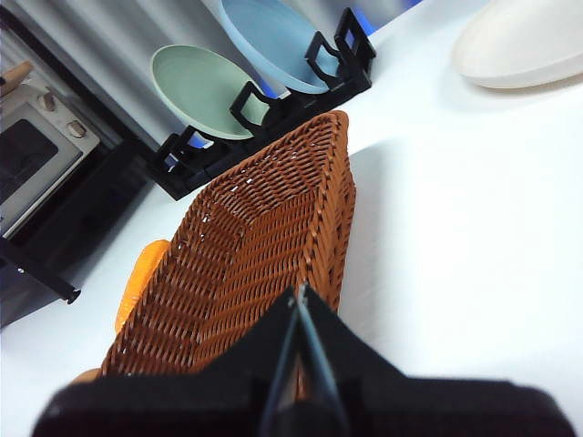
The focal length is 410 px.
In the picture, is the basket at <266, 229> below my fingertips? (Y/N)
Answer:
N.
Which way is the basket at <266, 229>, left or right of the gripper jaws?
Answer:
Left.
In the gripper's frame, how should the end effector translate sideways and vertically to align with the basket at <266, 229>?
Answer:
3.3cm left / 9.1cm down.
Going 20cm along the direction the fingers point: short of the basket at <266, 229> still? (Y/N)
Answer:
Y.
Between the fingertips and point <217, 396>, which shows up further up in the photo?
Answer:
The fingertips.
